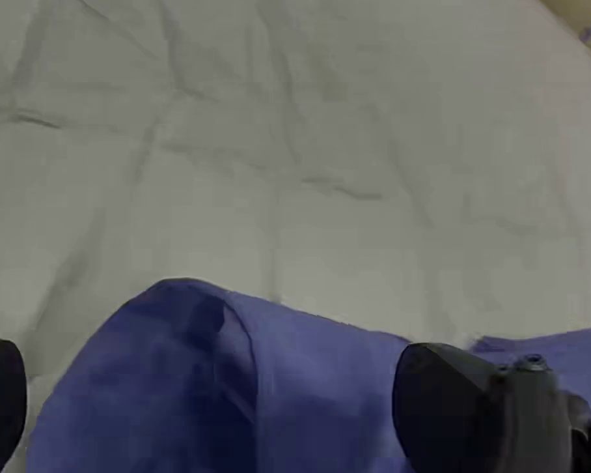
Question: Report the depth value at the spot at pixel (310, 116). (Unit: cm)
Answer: 19.9 centimeters.

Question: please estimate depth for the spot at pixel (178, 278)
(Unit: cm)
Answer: 13.9 centimeters.

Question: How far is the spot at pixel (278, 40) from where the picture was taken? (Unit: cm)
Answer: 21.2 centimeters.

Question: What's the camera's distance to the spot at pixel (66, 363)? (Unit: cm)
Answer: 11.2 centimeters.

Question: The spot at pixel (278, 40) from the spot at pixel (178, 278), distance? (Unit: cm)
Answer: 16.2 centimeters.

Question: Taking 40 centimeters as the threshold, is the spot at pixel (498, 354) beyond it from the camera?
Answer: No.

